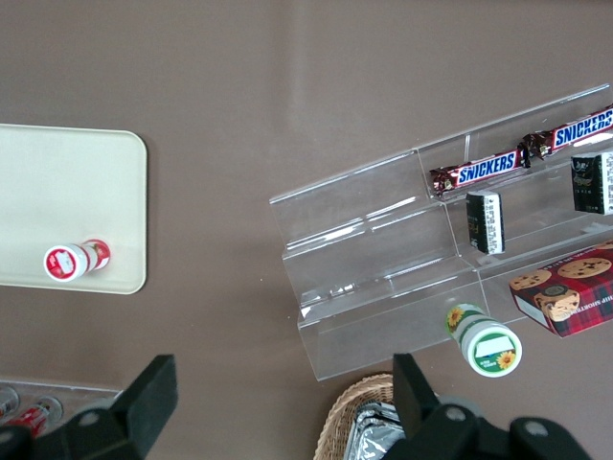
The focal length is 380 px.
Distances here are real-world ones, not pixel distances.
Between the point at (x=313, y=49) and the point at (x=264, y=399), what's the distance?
0.550 m
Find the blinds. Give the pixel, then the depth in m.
Not in this picture
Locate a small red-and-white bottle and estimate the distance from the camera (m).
(x=72, y=261), 0.525 m
